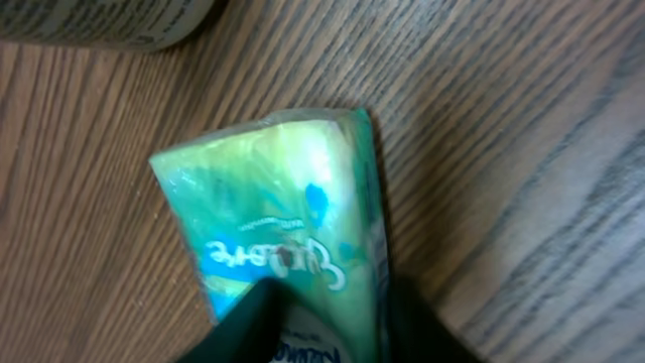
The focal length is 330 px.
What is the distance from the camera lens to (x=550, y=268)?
3.27 inches

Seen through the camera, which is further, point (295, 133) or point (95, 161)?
point (95, 161)

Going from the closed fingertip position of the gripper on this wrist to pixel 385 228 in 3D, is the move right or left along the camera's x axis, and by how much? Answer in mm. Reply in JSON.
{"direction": "right", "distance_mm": 19}

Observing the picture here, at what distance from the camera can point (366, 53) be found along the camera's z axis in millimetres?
83

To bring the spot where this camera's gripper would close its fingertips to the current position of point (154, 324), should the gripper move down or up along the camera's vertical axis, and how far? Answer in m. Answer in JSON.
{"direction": "down", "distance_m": 0.029}

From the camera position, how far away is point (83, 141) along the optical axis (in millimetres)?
126

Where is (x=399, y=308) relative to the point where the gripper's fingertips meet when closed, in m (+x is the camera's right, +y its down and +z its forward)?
(0.019, -0.004, -0.019)

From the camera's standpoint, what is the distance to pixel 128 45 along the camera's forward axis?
0.274 ft

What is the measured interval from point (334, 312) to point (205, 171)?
0.05 metres

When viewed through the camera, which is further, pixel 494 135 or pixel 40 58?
pixel 40 58

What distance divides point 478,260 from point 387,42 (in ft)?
0.20

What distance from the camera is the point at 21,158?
0.14 metres

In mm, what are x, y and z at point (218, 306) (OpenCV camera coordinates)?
(-30, 35, 91)

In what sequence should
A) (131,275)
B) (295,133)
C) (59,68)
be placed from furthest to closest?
(131,275) > (59,68) > (295,133)

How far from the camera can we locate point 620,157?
0.07 meters

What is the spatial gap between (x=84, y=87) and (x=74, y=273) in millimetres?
91

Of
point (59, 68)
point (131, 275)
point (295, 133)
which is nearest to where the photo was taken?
point (295, 133)

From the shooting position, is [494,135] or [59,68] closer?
[494,135]

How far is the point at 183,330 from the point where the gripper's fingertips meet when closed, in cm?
7.8

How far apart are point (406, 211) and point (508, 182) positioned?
2.6cm

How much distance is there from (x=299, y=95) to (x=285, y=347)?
0.227ft

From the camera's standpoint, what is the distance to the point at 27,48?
12.1 centimetres

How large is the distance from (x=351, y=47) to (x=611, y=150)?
6.4cm

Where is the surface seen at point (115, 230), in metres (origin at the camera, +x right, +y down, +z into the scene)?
(-0.086, 0.020, 0.134)

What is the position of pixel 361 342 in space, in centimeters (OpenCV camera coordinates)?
(0.9, 3.9, 8.0)

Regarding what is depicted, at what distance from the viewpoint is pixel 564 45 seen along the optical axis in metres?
0.07

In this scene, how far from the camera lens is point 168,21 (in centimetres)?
8.1
